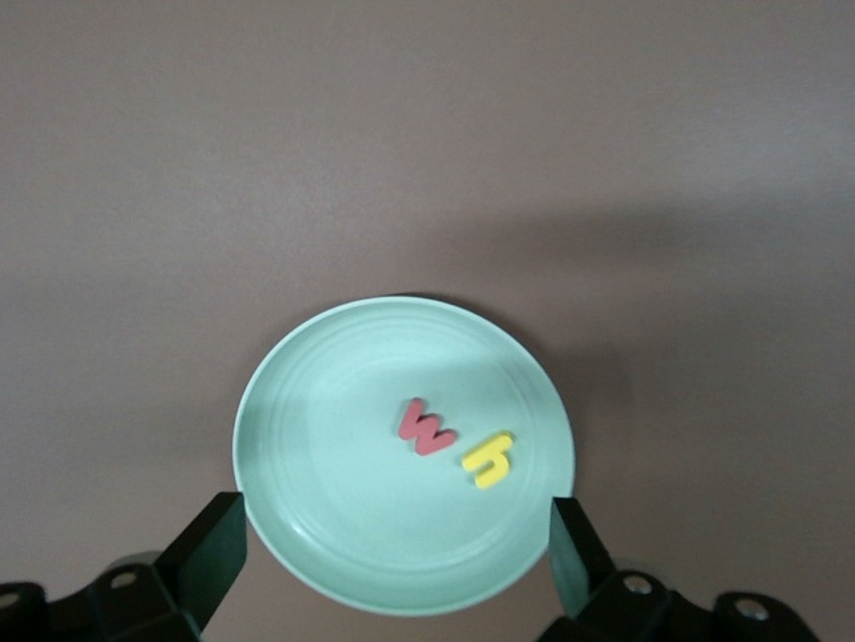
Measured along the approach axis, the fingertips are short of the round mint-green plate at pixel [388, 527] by 16.3 cm.
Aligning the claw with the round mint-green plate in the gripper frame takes 1.8 cm to the left and 8.2 cm down.
